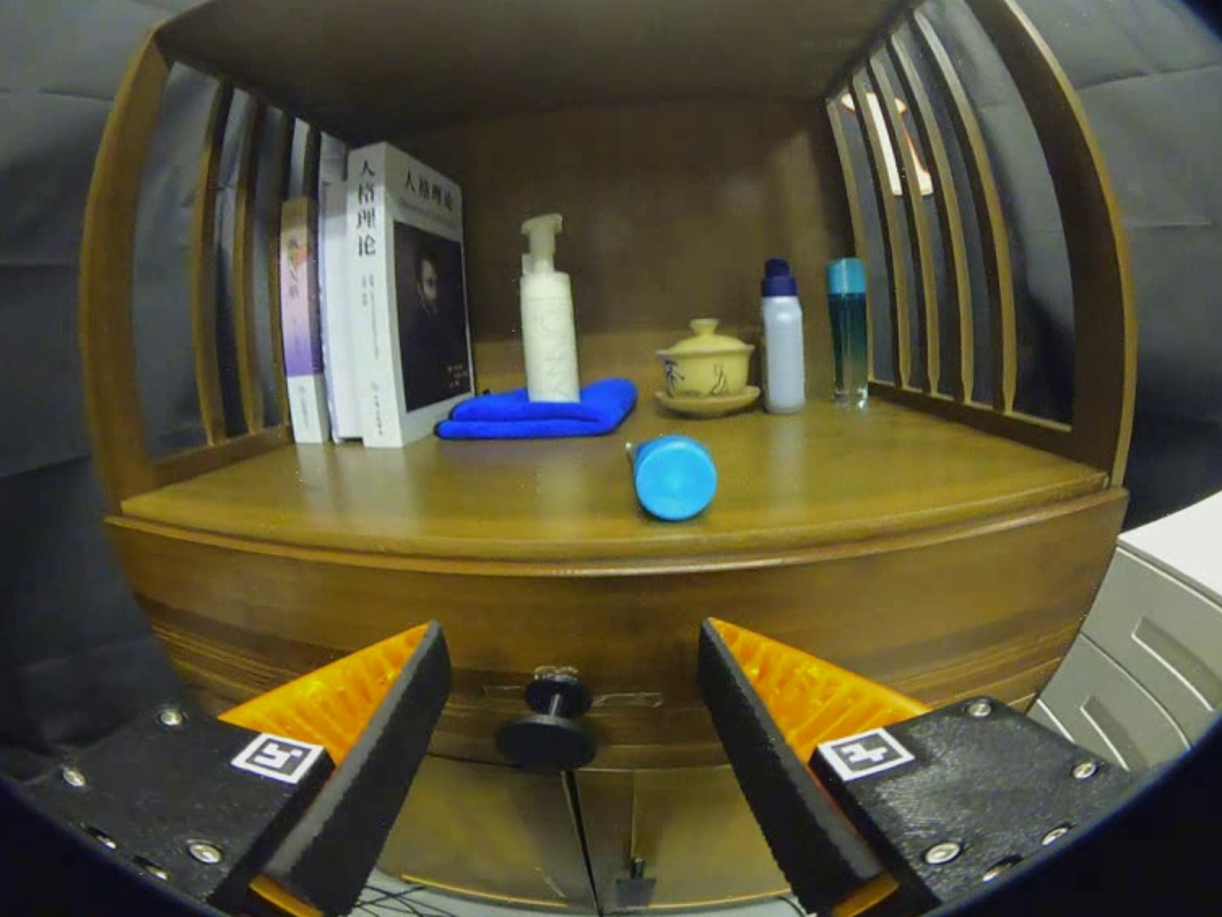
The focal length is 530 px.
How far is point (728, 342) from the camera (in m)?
0.407
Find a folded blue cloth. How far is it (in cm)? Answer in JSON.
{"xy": [538, 412], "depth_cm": 39.1}
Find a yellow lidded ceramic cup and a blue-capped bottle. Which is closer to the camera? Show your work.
Yellow lidded ceramic cup: pixel (706, 368), depth ≈ 39.9 cm
Blue-capped bottle: pixel (673, 478), depth ≈ 19.7 cm
Compare the depths: 19.7 < 39.9
Closer to the camera: blue-capped bottle
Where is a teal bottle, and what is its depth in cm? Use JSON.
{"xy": [845, 330], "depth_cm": 41.2}
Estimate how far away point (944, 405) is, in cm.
31.9
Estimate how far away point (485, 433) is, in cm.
39.4
